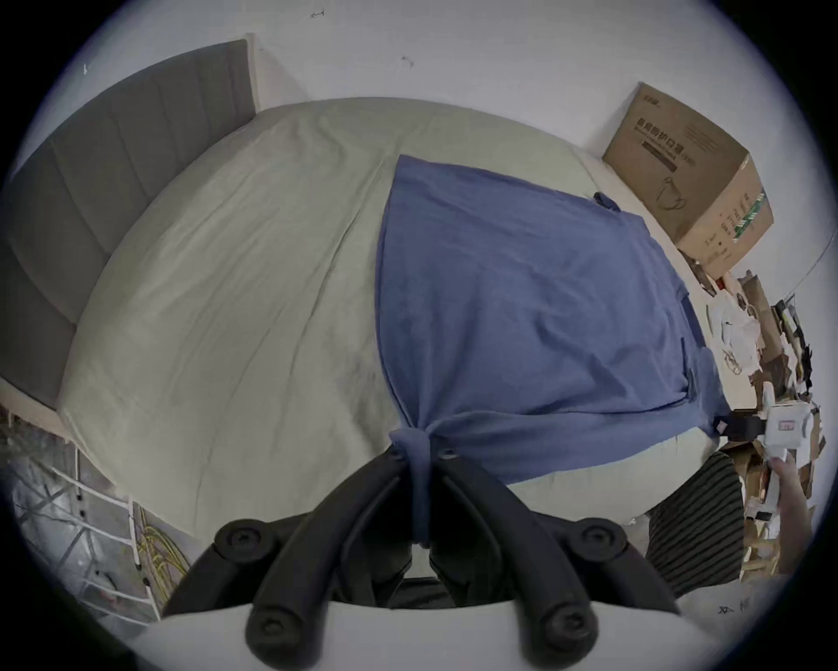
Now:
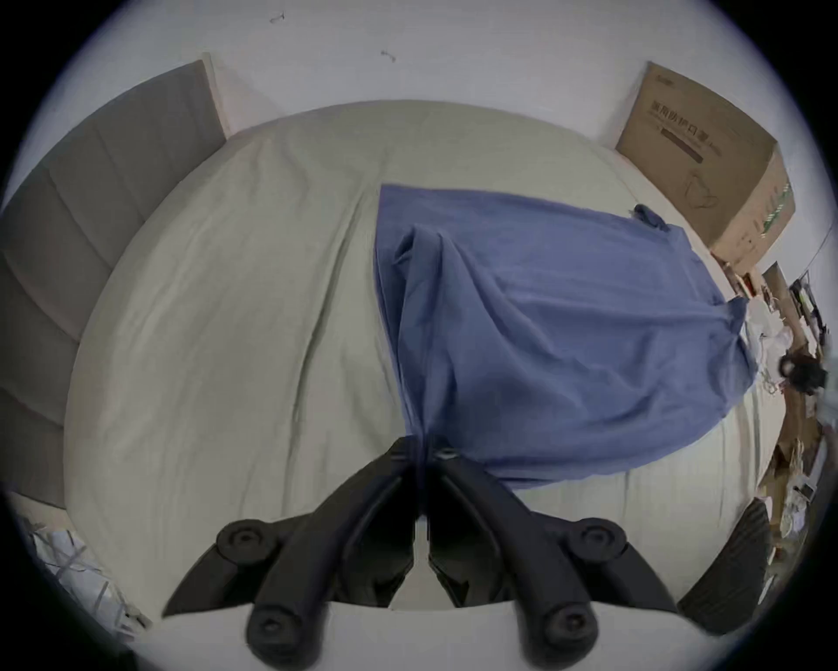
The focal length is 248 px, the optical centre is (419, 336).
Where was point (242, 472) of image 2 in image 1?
[290, 300]
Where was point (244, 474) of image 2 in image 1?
[291, 301]
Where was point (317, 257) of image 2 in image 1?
[356, 190]
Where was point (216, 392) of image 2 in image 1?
[275, 256]
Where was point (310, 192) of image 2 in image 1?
[347, 155]
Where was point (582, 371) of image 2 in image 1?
[529, 266]
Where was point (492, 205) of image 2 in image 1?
[476, 175]
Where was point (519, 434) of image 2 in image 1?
[484, 289]
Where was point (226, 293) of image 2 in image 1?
[285, 205]
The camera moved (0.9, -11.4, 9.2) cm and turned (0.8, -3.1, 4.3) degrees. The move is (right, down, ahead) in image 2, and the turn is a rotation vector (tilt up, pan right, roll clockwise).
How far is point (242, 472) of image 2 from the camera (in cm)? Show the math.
In image 1: (290, 300)
Lens distortion: too large to triangulate
Estimated depth ~ 12.3 cm
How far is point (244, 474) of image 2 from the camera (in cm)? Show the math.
In image 1: (291, 301)
Lens distortion: too large to triangulate
Estimated depth ~ 12.3 cm
